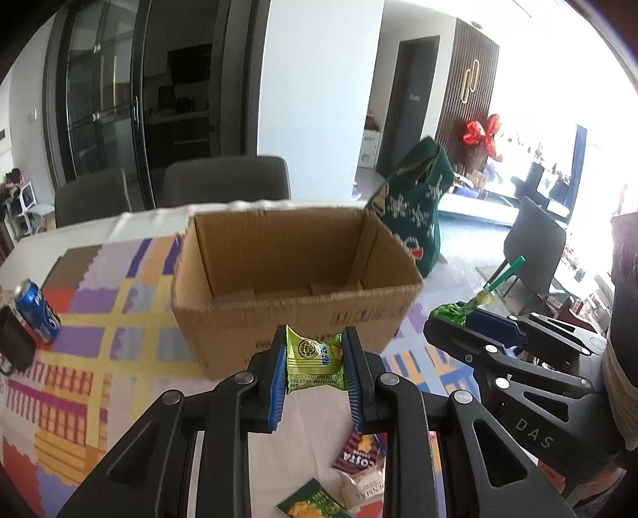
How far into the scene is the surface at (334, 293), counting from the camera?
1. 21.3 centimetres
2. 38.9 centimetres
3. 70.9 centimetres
2. 38.9 centimetres
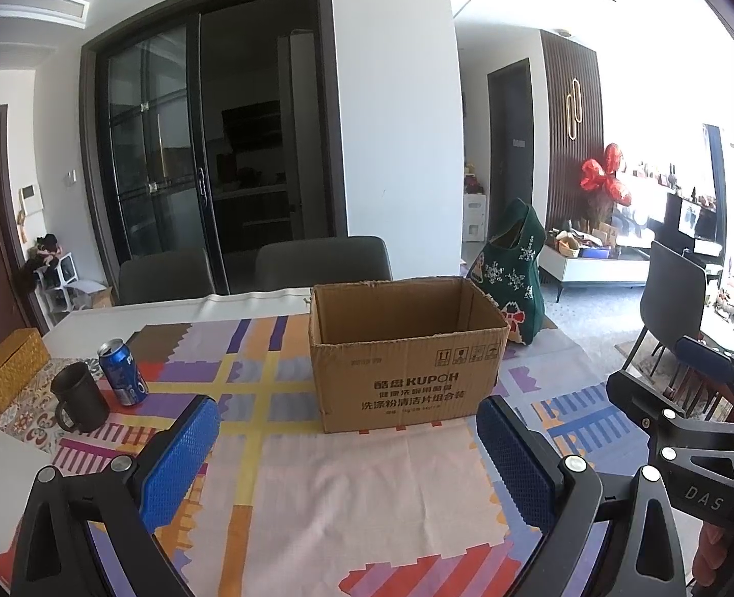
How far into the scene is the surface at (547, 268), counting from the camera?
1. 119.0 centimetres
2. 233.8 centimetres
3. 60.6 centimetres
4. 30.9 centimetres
2. 233.8 centimetres
